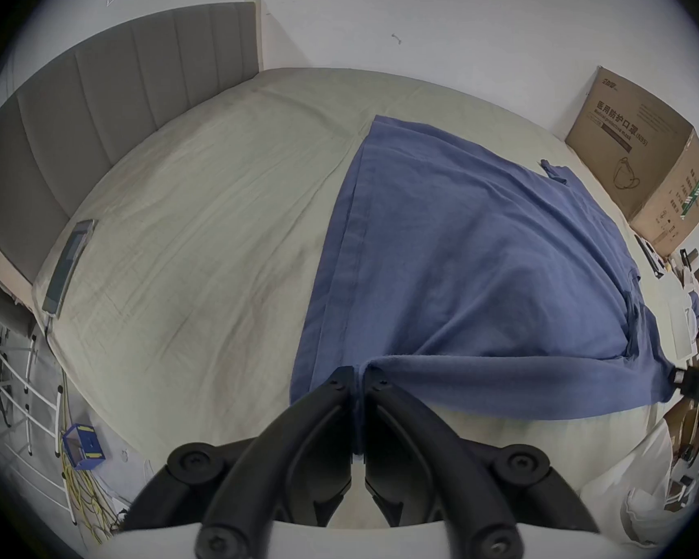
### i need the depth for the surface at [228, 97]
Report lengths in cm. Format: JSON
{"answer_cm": 47.1}

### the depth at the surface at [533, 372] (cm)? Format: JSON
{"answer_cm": 11.4}

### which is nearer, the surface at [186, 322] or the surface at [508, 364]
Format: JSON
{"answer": "surface at [508, 364]"}

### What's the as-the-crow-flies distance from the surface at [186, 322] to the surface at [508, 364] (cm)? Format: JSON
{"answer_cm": 24.1}

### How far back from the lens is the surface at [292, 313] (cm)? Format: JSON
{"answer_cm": 17.5}

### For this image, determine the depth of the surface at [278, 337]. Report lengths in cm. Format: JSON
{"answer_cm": 16.5}

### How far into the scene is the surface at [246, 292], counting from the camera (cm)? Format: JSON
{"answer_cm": 18.0}

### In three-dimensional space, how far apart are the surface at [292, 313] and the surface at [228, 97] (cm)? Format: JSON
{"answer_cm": 69.9}

